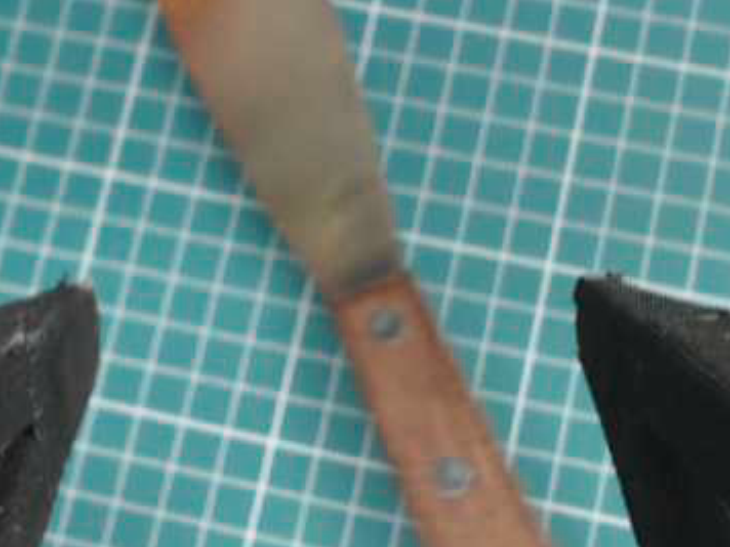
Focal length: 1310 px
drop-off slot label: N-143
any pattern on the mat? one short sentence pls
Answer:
It has a grid of white lines, some thicker than others.
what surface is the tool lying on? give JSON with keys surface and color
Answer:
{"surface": "cutting mat", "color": "teal"}
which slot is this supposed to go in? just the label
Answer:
N-143
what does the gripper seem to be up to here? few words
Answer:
Probably lining up to grasp the hand tool
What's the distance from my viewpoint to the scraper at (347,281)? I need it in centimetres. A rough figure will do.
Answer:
28cm.
